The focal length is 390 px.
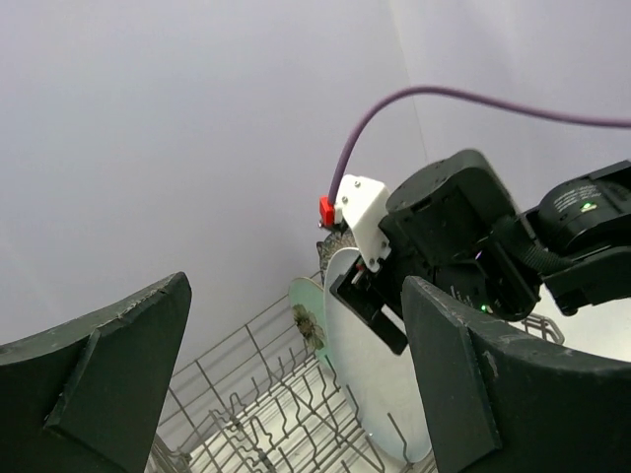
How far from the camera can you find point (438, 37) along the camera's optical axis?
77.6 centimetres

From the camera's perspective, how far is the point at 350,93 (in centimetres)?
79.9

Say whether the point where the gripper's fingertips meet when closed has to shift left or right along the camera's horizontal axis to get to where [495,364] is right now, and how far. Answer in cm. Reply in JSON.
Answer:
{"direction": "right", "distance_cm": 4.1}

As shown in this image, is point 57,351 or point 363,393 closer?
point 57,351

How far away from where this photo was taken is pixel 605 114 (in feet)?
2.040

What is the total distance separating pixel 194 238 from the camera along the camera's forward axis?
2.182 feet

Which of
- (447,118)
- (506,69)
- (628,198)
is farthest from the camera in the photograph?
(447,118)

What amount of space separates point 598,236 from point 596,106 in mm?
548

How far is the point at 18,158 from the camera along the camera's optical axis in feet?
1.711

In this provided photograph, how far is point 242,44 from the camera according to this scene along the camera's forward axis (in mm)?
664

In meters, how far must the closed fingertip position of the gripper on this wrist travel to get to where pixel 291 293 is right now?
0.611

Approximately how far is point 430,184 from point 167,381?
196 millimetres

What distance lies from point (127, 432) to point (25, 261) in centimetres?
56.4

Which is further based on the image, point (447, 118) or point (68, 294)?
point (447, 118)

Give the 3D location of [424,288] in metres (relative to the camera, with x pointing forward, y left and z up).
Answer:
(0.124, -0.037, -0.015)

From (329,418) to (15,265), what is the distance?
529 millimetres

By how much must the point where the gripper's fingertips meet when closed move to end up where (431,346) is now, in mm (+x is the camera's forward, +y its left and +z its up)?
(-37, -41, -14)

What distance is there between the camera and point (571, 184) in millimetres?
262

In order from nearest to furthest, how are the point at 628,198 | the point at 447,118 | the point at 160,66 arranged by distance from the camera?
the point at 628,198
the point at 160,66
the point at 447,118

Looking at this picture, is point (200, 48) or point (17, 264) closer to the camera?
point (17, 264)

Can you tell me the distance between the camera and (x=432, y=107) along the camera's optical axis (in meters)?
0.868

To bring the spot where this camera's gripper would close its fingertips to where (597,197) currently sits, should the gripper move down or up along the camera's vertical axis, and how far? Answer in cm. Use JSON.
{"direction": "up", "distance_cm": 4.3}

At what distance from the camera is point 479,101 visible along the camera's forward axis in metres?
0.746

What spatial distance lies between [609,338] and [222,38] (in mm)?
804

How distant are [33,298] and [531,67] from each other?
885 millimetres

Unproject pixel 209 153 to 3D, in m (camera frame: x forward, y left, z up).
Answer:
(0.661, 0.168, 0.148)

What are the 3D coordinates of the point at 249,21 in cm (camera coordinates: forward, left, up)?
(66.4, 10.0, 37.9)
